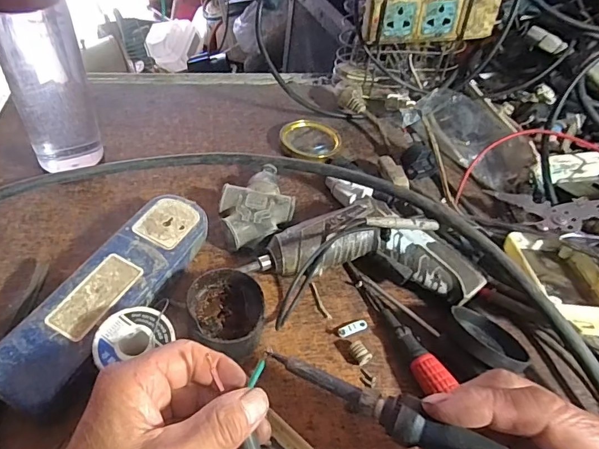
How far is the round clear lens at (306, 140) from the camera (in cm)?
50.2
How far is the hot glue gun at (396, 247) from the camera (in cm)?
37.4
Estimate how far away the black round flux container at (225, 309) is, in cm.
33.7
